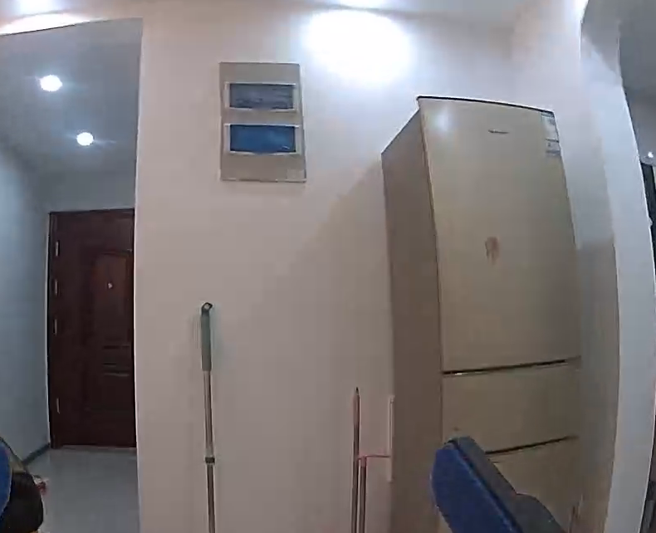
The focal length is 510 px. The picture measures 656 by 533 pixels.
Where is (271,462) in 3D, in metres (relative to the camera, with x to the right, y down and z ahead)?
(-0.182, 0.693, 1.716)

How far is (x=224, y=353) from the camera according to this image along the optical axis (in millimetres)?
1748

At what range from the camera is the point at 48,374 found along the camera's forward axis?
3924 mm

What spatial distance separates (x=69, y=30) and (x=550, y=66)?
2083 millimetres

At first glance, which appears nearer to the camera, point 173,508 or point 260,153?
point 173,508

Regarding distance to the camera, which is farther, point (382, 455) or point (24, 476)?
point (382, 455)

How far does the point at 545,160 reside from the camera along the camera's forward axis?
155.3 cm

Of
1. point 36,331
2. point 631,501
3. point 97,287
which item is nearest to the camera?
point 631,501

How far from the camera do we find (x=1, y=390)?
2.941 metres

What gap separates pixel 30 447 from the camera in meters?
3.366

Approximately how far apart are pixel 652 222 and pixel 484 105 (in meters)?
1.438

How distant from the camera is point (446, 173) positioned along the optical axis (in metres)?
1.477

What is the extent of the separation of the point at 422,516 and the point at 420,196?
1000mm

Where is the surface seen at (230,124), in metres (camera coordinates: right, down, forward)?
(-0.357, -0.543, 1.873)

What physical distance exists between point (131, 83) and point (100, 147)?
1119 millimetres

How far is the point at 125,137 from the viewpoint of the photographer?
3.315 meters

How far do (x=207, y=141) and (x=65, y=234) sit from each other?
9.698 ft

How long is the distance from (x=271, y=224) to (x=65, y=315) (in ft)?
10.032

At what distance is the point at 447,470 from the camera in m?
0.107

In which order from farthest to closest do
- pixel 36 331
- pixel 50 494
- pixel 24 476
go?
pixel 36 331
pixel 50 494
pixel 24 476

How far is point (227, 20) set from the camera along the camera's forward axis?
1.942 m

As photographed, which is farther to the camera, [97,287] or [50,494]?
[97,287]

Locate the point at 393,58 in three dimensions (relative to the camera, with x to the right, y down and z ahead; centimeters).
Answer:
(30.9, -88.6, 206.6)
